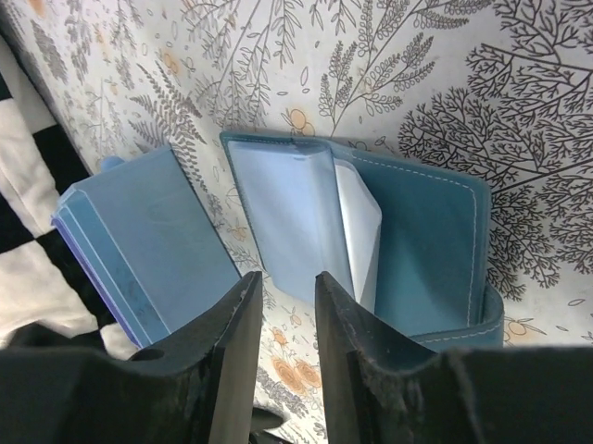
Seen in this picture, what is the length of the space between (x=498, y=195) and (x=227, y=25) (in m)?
0.14

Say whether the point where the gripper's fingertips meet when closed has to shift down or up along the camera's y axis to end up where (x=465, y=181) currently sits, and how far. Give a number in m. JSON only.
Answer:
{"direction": "up", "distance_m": 0.034}

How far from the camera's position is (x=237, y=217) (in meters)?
0.28

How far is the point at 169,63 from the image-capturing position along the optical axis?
0.812ft

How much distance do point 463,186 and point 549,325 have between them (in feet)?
0.21

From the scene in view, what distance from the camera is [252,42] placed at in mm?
187

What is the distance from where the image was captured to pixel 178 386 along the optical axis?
4.5 cm

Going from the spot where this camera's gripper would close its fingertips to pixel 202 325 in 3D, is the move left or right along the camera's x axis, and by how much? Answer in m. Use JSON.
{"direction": "left", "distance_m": 0.018}

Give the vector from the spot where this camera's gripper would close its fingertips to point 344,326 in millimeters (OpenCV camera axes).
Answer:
(14, 3, -60)

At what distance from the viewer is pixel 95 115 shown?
385 millimetres

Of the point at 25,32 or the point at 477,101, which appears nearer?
the point at 477,101

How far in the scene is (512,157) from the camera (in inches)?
5.12

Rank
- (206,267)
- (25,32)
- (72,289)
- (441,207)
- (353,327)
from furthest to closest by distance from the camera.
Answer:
(72,289), (25,32), (206,267), (441,207), (353,327)

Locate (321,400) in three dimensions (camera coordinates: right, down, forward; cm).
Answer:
(2.1, 15.3, 34.1)

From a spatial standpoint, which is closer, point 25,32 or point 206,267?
point 206,267

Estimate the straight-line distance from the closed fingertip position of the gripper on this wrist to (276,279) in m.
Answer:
0.11

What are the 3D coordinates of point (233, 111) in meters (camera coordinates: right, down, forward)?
(-0.036, -0.062, 0.224)

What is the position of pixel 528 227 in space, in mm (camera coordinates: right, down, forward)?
(79, 2, 138)

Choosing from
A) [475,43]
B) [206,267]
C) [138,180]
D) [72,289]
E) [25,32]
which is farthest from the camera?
[72,289]

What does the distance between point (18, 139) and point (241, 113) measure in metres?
0.35

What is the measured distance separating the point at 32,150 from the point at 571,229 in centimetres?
50.7

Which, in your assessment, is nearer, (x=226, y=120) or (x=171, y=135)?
(x=226, y=120)

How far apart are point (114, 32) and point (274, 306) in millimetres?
229

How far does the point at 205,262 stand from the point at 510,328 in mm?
216

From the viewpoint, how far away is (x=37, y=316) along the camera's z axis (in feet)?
1.56

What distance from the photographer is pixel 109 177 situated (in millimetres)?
270

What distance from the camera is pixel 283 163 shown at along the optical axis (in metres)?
0.19
